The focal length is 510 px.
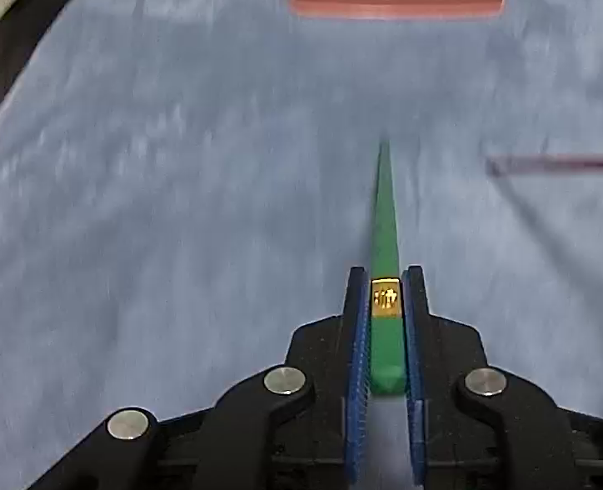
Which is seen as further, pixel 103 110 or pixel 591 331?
pixel 103 110

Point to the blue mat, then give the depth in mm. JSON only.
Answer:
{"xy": [135, 191], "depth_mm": 297}

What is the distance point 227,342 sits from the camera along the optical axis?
0.248m

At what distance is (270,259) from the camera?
0.885 ft

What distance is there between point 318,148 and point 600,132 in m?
0.195

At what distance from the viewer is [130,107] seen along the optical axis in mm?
337

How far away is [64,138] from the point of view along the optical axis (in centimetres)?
32.5

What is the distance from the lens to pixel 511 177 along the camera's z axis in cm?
28.9

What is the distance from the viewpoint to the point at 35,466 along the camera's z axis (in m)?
0.216

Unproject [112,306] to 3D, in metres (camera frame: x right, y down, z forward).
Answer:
(-0.101, 0.035, 0.259)

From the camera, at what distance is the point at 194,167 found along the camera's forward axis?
30.5 centimetres

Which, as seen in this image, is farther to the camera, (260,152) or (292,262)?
(260,152)

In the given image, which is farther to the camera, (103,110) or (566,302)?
(103,110)

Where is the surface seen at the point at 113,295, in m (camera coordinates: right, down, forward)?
(-0.101, 0.030, 0.262)

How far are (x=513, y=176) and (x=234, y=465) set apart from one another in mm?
273

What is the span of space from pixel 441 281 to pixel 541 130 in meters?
0.136

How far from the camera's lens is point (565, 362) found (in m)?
0.228

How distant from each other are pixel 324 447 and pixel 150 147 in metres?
0.281
